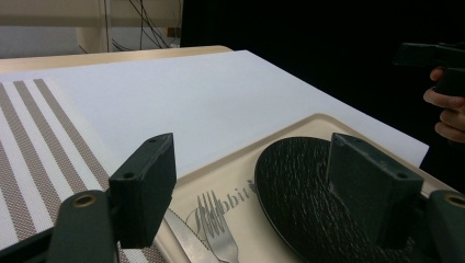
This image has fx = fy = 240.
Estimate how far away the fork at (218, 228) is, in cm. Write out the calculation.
Real size ≈ 2.2 cm
Opposite edges: (205, 234), (226, 225)
Size in pixels = √((226 - 205)² + (234 - 225)²) = 23 px
Depth = focal length · real size / size in pixels = 240 · 2.2 / 23 = 23.0 cm
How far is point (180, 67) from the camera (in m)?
0.51
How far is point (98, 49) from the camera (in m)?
1.03
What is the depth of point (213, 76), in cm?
51.4
